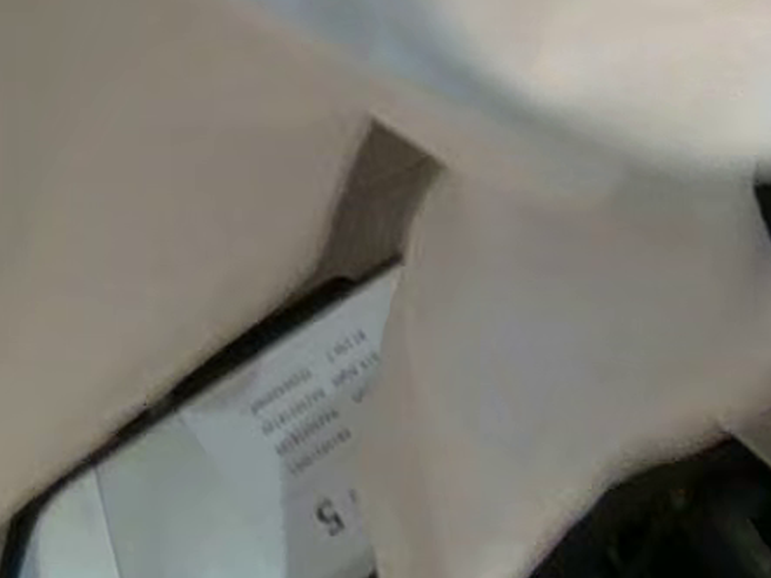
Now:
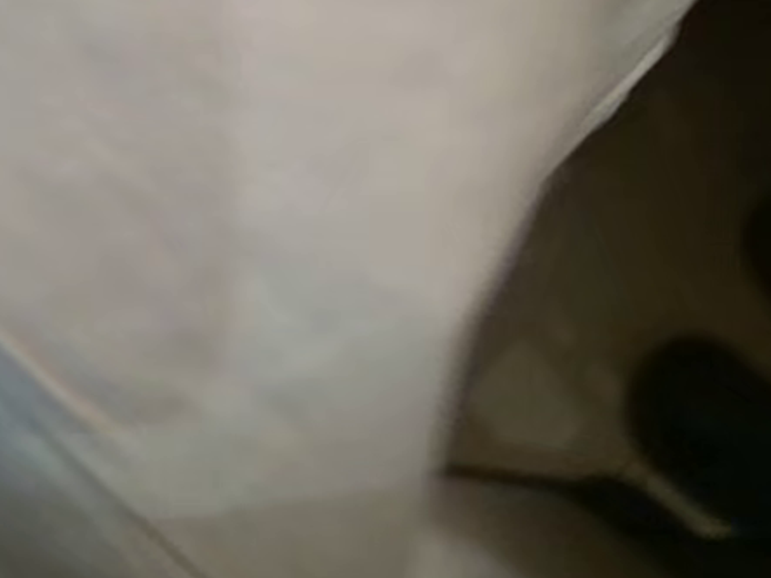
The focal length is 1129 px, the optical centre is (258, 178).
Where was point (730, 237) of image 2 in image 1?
out of view
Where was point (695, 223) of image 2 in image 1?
out of view
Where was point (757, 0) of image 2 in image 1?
out of view
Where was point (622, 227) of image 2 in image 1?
out of view
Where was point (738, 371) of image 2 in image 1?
out of view
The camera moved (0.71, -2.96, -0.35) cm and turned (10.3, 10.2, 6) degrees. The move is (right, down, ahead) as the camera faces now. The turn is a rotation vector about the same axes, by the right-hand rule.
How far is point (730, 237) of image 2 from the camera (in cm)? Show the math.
Match in image 1: out of view, so can't triangulate
Depth by eye ≈ 85.9 cm
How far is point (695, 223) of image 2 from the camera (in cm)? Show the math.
Match in image 1: out of view, so can't triangulate
Depth by eye ≈ 85.5 cm
